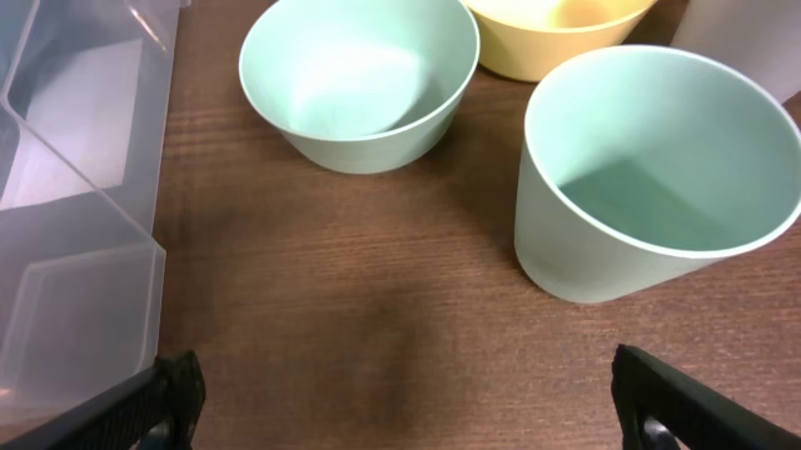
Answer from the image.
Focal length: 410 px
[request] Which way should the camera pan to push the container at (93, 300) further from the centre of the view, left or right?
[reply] Right.
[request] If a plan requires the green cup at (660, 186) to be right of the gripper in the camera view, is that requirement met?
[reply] Yes.
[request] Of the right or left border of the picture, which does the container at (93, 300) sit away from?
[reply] Right.
